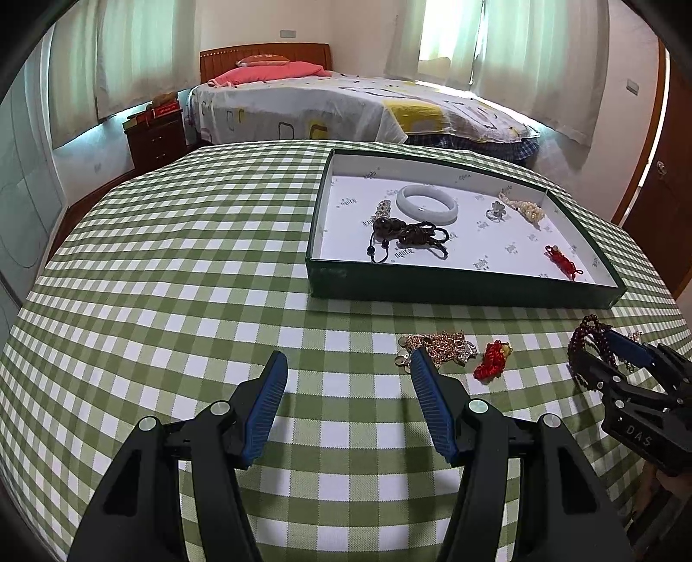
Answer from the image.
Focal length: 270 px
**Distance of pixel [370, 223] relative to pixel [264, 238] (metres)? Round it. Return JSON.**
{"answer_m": 0.10}

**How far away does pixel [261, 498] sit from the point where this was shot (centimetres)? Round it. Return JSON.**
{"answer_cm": 9}

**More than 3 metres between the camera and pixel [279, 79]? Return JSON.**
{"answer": false}

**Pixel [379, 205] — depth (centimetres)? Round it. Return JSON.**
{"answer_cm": 25}

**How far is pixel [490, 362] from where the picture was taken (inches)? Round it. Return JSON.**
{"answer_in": 6}

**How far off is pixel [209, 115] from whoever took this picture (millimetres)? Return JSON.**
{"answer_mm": 1208}

